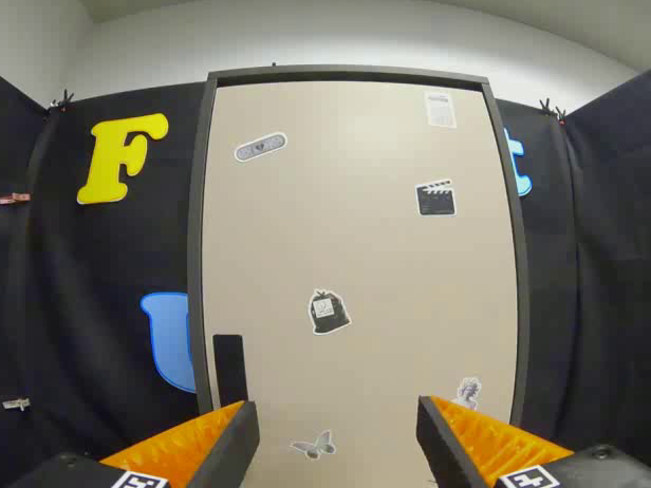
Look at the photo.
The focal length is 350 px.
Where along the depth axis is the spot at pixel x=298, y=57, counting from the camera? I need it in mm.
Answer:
approximately 1028 millimetres
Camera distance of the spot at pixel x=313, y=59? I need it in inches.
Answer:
approximately 40.8 inches
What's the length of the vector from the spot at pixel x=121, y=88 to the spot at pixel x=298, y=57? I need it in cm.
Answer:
approximately 62.2 centimetres
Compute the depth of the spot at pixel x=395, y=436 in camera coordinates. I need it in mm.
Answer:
approximately 325 millimetres
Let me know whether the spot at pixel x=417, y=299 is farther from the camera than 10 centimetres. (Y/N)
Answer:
Y
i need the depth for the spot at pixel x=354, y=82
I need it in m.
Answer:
approximately 0.380 metres
